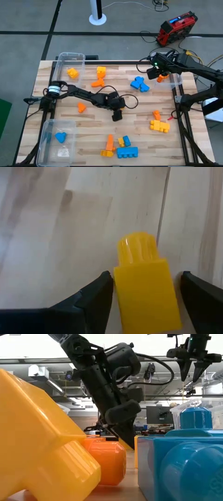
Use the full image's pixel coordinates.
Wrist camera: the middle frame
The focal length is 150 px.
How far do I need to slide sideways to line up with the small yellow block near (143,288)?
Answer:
Something like 0.005 m left.
